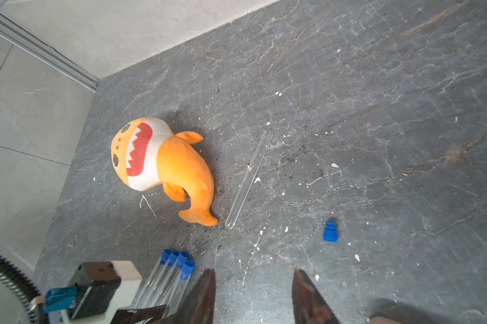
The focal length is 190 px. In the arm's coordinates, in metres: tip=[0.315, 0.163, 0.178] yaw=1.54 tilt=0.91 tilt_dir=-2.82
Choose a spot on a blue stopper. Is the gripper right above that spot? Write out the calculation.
Blue stopper: pixel (188, 268)
Where the gripper would land: (311, 261)
Offset right in the image: about -0.183 m
Offset up in the image: about -0.016 m
Image right, in the arm's axes = (cos(yaw), sin(yaw)) = (cos(1.54), sin(1.54)) = (0.031, 1.000)
Image up, in the arm's axes = (-sin(yaw), cos(yaw)) = (-1.000, 0.031)
Move = offset right * image right + offset up * image up = -0.183 * (0.031, 1.000) + (-0.016) * (-1.000, 0.031) = (0.010, -0.183) m
New position = tip + move = (0.315, 0.163) + (0.010, -0.183) = (0.325, -0.020) m
Length of the move = sqrt(0.010^2 + (-0.183)^2) = 0.183 m
Lined up (within 0.02 m)? 0.183 >= 0.02, so no
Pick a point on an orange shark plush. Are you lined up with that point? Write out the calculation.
Orange shark plush: pixel (155, 158)
Where the gripper would land: (311, 261)
Offset right in the image: about -0.210 m
Offset up in the image: about 0.132 m
Image right, in the arm's axes = (cos(yaw), sin(yaw)) = (cos(1.54), sin(1.54)) = (0.031, 1.000)
Image up, in the arm's axes = (-sin(yaw), cos(yaw)) = (-1.000, 0.031)
Move = offset right * image right + offset up * image up = -0.210 * (0.031, 1.000) + 0.132 * (-1.000, 0.031) = (-0.139, -0.206) m
New position = tip + move = (0.315, 0.163) + (-0.139, -0.206) = (0.176, -0.043) m
Length of the move = sqrt((-0.139)^2 + (-0.206)^2) = 0.249 m
Lined up (within 0.02 m)? 0.249 >= 0.02, so no
